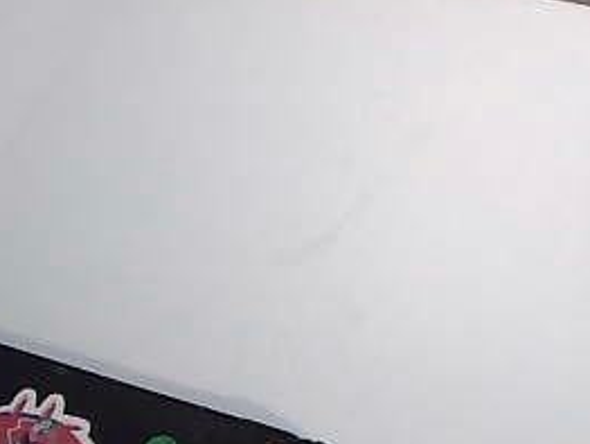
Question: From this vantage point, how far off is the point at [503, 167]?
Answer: About 37.3 centimetres.

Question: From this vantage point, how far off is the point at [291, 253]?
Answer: About 36.9 centimetres.

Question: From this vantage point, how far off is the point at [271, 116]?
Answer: About 39.6 centimetres.

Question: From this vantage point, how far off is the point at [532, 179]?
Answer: About 36.9 centimetres.

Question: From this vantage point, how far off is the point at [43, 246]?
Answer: About 38.4 centimetres.

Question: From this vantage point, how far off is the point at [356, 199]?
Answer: About 37.5 centimetres.

